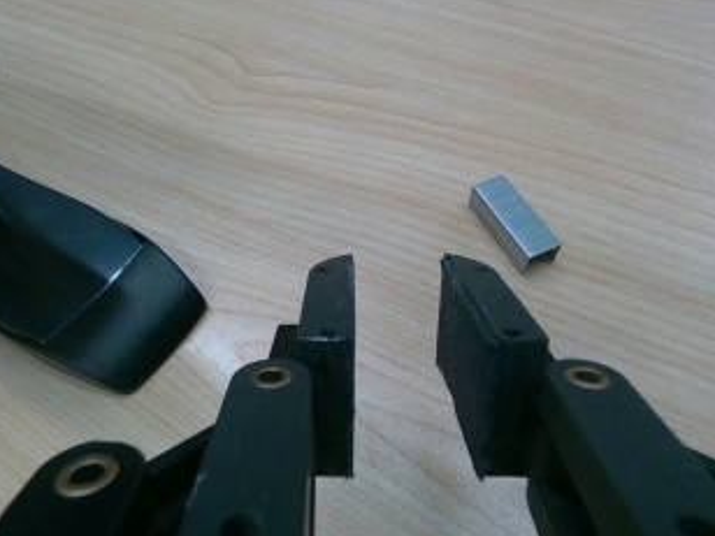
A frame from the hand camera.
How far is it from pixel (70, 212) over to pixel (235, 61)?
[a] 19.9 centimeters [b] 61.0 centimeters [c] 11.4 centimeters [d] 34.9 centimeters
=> c
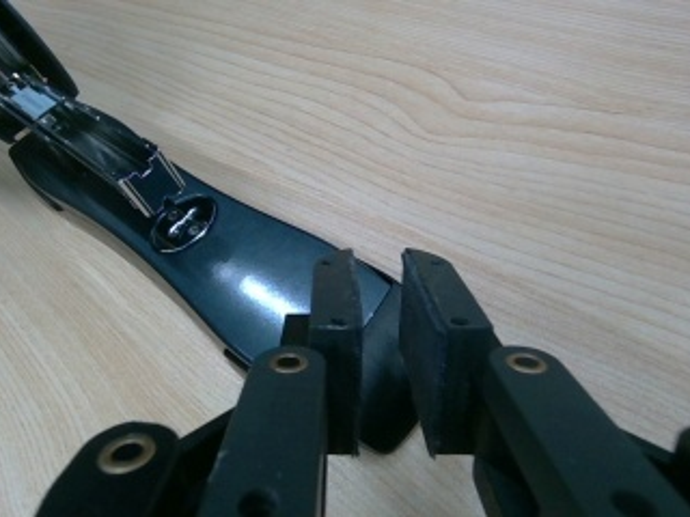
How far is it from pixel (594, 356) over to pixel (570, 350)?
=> 0.6 centimeters
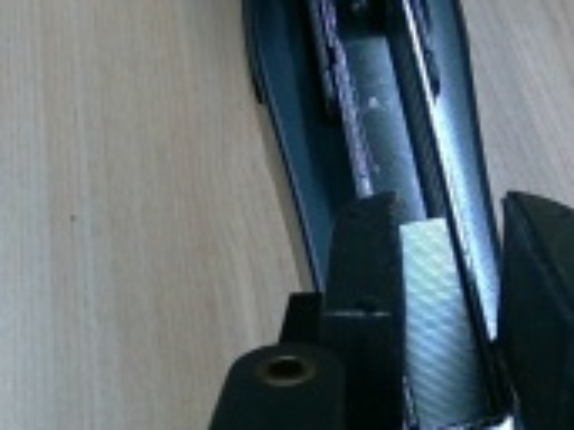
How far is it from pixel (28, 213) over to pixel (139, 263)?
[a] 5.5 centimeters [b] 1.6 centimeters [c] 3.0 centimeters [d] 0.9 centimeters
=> c
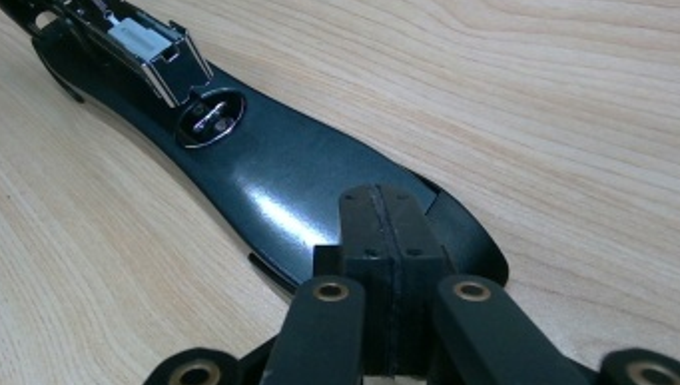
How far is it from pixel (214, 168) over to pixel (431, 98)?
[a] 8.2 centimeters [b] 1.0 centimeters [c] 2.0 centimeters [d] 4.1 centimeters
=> a
